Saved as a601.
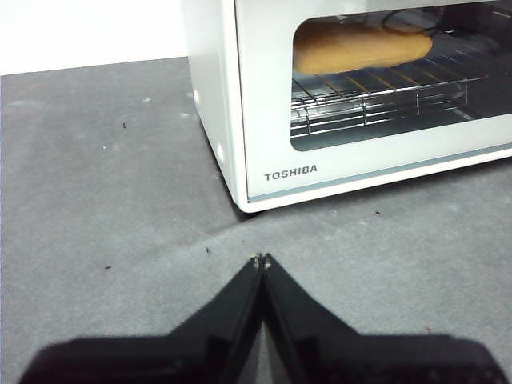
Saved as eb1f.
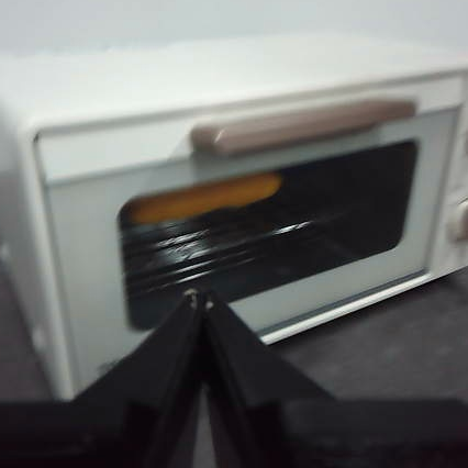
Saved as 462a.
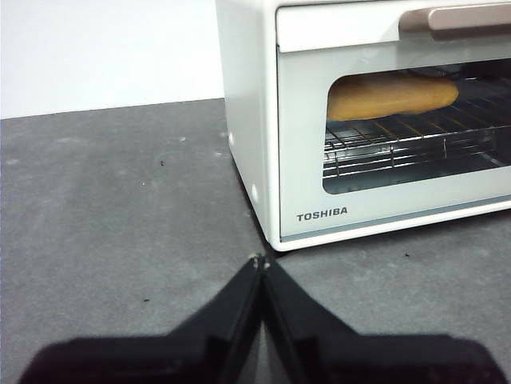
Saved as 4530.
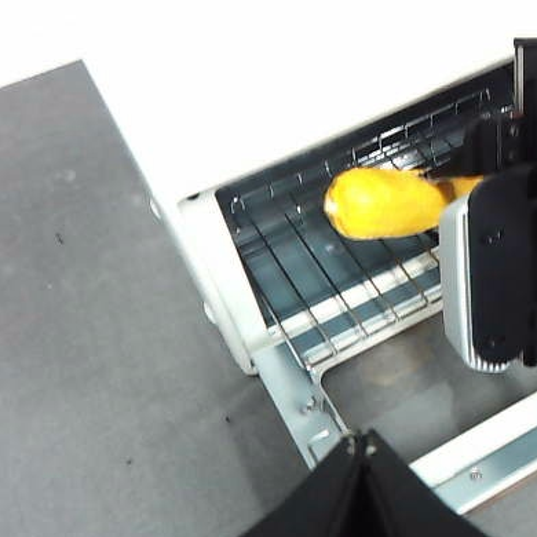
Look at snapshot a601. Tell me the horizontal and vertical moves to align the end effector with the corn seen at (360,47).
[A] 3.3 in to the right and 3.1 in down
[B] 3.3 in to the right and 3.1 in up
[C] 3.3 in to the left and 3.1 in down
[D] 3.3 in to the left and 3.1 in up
B
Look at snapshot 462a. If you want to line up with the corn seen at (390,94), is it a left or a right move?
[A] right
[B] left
A
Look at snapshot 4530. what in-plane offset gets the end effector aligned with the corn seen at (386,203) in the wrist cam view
0.4 in to the right and 0.7 in up
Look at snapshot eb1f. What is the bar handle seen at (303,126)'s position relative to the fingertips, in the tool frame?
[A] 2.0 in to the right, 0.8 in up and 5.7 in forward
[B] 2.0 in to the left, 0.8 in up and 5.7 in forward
A
